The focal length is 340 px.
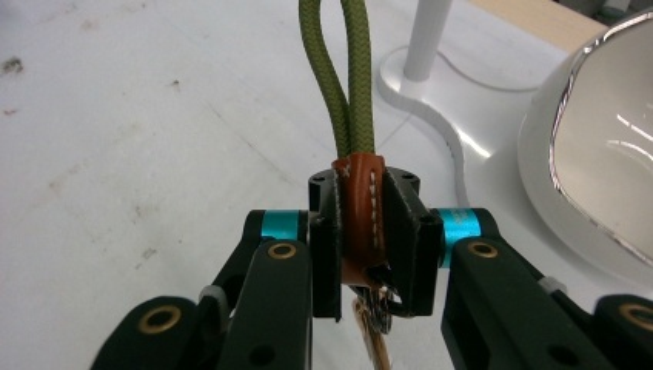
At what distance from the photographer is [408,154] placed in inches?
9.46

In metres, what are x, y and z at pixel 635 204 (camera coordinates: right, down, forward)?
(0.186, 0.012, 0.200)

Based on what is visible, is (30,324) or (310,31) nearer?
(310,31)

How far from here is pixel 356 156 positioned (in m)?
0.097

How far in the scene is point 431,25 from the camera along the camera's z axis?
21.3cm

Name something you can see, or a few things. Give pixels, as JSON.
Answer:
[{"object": "keyring strap", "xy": [362, 208]}]

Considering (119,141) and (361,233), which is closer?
(361,233)

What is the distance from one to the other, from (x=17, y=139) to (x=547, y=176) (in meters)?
0.365

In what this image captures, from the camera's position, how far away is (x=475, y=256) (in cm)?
6.7

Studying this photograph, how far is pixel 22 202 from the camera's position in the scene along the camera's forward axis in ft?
0.779

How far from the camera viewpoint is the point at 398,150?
0.242m

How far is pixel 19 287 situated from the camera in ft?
0.692

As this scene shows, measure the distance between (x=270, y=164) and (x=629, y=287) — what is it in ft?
0.750

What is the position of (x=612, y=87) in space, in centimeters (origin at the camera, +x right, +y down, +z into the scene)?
(15.7, -5.3, 18.2)

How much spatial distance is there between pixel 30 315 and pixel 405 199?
24.6 centimetres

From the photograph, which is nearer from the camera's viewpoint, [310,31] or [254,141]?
[310,31]

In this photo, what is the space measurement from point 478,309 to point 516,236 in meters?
0.167

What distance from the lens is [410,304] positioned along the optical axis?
0.077 meters
